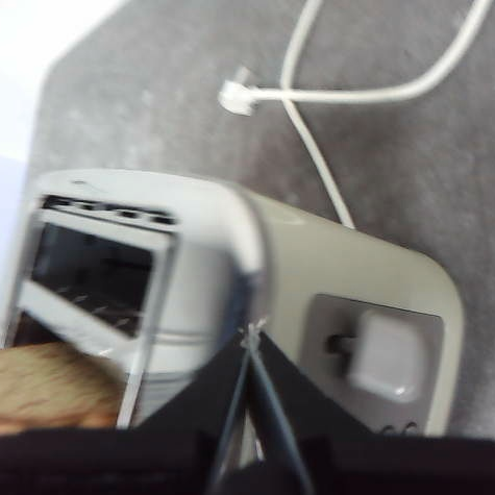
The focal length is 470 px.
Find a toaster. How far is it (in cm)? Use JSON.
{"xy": [240, 268], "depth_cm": 15.3}
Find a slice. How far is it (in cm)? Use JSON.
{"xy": [5, 391], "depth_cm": 20.3}
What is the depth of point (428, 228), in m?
0.296
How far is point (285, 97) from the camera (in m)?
0.406
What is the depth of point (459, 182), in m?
0.286
